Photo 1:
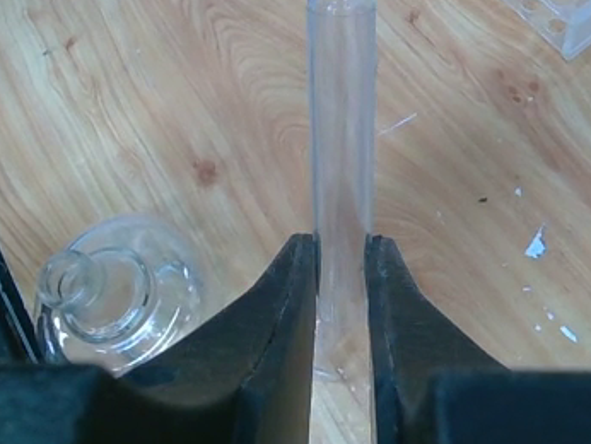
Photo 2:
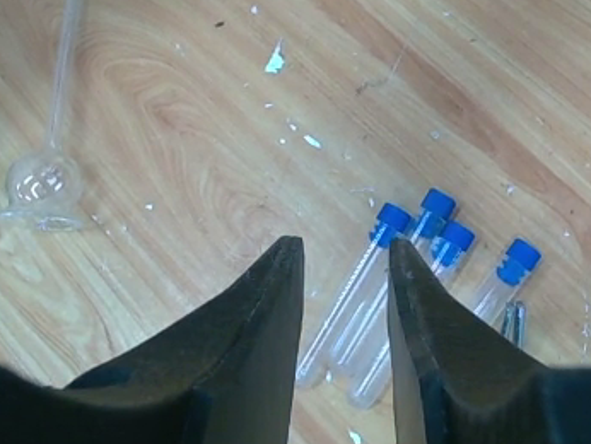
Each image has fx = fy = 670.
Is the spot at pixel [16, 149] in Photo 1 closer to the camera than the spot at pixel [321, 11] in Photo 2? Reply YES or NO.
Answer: NO
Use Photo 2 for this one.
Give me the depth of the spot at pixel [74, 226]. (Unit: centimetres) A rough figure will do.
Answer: 31
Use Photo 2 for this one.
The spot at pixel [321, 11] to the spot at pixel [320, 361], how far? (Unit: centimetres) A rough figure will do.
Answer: 16
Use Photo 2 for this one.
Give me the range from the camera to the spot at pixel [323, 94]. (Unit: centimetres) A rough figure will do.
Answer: 30
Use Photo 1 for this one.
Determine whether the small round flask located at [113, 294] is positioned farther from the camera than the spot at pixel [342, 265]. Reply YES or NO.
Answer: YES
